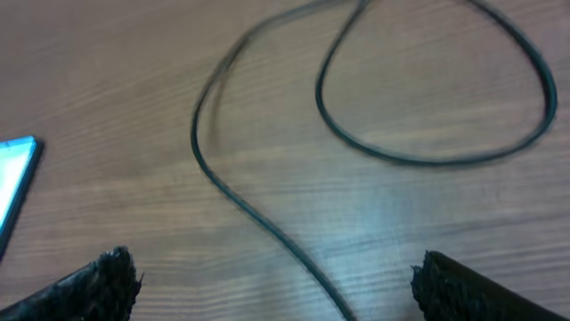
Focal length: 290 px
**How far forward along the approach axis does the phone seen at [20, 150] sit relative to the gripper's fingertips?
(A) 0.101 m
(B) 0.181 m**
(B) 0.181 m

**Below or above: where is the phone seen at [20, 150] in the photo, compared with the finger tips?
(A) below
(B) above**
(B) above

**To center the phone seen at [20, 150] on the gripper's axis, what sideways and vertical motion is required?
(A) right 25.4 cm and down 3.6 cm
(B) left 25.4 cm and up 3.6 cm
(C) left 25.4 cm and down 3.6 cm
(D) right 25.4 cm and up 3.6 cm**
(C) left 25.4 cm and down 3.6 cm

